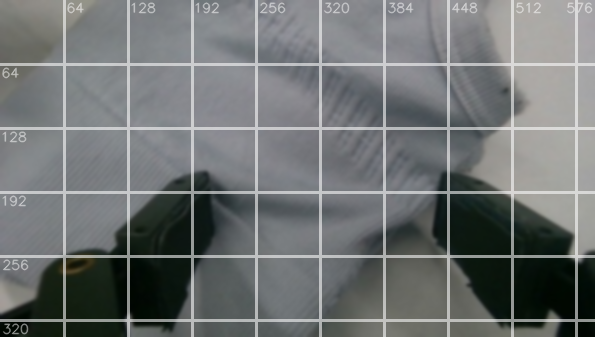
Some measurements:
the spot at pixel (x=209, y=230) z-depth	8.9 cm
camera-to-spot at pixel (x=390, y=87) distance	9.8 cm
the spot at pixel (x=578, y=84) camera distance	13.1 cm
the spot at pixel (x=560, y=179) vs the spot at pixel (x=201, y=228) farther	The spot at pixel (x=560, y=179)
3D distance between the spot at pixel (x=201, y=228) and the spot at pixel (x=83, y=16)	9.6 cm
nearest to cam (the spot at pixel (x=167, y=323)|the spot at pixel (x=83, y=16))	The spot at pixel (x=167, y=323)
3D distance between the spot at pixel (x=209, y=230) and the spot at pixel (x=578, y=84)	16.3 cm
